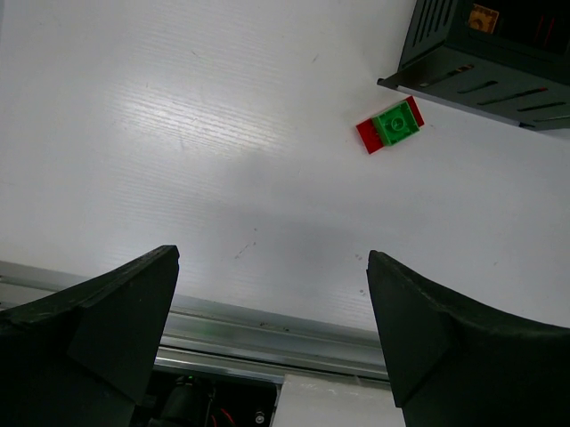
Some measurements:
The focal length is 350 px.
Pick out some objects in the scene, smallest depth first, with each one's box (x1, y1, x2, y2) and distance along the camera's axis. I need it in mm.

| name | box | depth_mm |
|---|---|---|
| green toy brick | [372, 101, 419, 146] | 339 |
| red toy brick | [405, 96, 425, 127] | 341 |
| red toy brick | [356, 119, 384, 154] | 347 |

